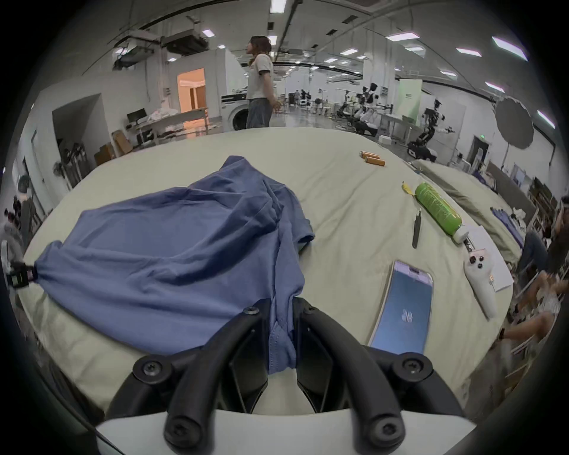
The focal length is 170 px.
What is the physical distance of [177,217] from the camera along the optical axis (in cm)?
24.0

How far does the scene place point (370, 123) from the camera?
3.834 meters

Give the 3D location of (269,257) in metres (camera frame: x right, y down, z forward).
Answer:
(-0.013, 0.026, 0.145)

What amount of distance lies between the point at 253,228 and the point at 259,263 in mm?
37

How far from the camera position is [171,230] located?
21.5 centimetres

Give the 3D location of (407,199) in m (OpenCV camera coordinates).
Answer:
(0.301, -0.070, 0.342)

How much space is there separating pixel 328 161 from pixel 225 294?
0.471 m

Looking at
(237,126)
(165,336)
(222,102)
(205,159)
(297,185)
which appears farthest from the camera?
(237,126)

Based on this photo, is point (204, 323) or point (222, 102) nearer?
point (204, 323)

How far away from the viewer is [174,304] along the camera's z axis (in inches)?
4.57

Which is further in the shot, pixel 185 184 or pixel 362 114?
pixel 362 114

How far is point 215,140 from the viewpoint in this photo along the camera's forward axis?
68.8 centimetres

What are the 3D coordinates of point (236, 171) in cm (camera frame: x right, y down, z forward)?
(-10.0, -11.8, 32.8)

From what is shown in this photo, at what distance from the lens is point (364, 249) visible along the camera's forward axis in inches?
9.01

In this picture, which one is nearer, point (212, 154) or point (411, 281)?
point (411, 281)

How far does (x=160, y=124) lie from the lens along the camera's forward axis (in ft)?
4.818

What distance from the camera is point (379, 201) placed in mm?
325

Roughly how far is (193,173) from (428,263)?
0.576 m

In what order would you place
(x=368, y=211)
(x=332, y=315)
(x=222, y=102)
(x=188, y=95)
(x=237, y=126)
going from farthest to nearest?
(x=188, y=95)
(x=237, y=126)
(x=222, y=102)
(x=368, y=211)
(x=332, y=315)

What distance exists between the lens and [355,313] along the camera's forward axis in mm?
162

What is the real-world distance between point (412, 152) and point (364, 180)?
12.942 feet

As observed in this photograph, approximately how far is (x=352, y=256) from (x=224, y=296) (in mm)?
172

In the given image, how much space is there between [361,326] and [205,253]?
0.584 ft
